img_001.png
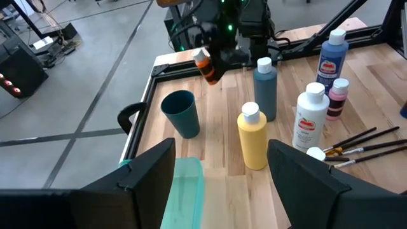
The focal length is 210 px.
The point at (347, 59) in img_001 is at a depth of 59 centimetres.
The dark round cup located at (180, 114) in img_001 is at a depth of 45 centimetres.
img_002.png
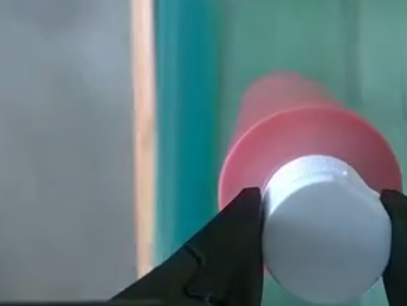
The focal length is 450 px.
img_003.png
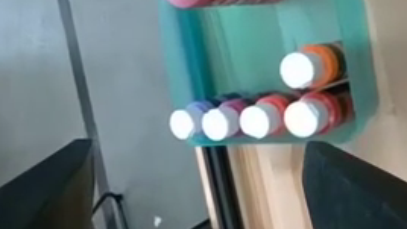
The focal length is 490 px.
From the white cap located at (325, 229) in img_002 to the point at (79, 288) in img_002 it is 137 centimetres.
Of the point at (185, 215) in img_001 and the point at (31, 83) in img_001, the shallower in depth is the point at (185, 215) in img_001.
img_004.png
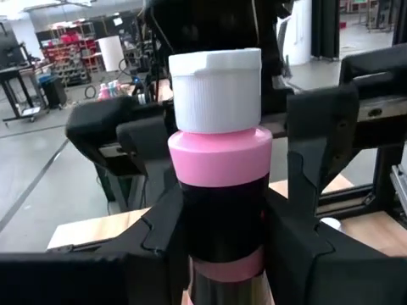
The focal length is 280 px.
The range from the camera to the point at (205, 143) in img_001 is 51 centimetres.
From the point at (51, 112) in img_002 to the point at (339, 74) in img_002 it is 121 centimetres.
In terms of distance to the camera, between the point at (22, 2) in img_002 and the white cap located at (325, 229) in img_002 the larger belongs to the point at (22, 2) in img_002.
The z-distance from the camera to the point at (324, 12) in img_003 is 45 centimetres.
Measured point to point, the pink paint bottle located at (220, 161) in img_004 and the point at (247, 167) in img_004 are 1 centimetre apart.
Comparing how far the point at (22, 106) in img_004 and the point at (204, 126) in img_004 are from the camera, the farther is the point at (22, 106) in img_004.
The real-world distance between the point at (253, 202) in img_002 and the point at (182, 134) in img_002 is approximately 15 centimetres.
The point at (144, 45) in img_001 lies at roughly 301 centimetres from the camera.
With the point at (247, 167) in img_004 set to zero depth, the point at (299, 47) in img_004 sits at 466 centimetres.
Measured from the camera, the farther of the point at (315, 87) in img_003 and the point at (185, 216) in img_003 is the point at (185, 216) in img_003.
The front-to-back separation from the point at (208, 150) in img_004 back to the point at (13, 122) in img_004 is 498 centimetres.
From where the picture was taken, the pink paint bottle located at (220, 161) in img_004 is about 7 centimetres away.
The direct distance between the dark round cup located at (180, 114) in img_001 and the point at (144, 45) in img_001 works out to 289 centimetres.
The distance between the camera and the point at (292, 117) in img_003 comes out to 38 centimetres.
